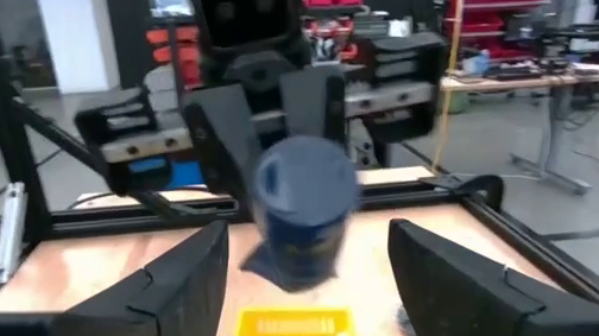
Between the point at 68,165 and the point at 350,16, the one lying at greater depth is the point at 68,165.
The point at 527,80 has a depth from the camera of 2.42 m.
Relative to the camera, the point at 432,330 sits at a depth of 0.09 m.
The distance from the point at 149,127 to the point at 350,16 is 2.23 m.
